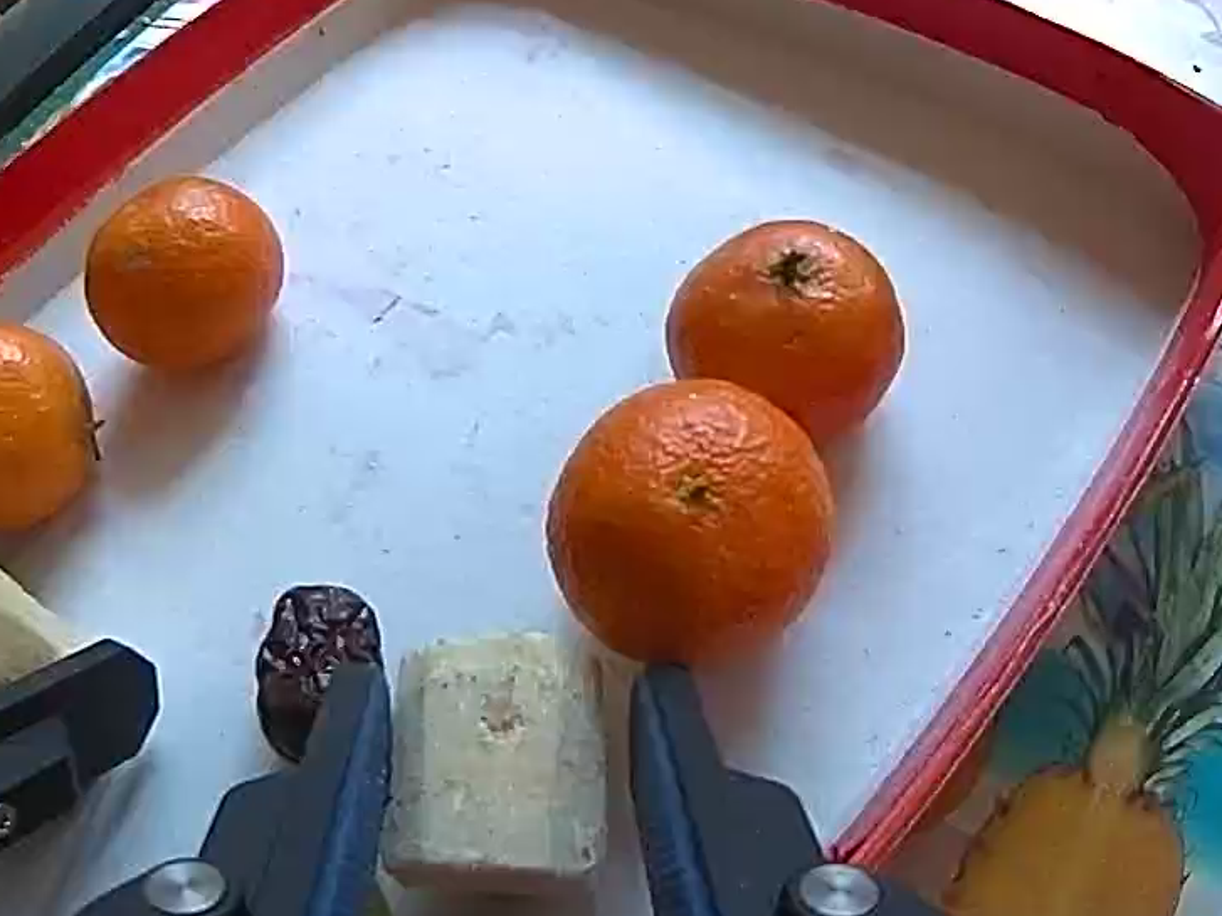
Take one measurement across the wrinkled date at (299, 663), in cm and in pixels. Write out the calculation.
True size ≈ 2.1 cm
Opposite edges: (257, 714), (358, 595)
Size in the image = √((358 − 257)² + (714 − 595)²) = 156 px
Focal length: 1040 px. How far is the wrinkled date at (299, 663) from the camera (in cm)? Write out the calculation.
Distance from the camera = focal length × true size / size in the image = 1040 × 2.1 / 156 = 14.0 cm
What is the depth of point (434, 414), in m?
0.16
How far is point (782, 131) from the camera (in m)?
0.18
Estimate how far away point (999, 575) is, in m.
0.13
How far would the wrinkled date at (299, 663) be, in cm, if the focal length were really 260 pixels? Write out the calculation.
Distance from the camera = focal length × true size / size in the image = 260 × 2.1 / 156 = 3.5 cm
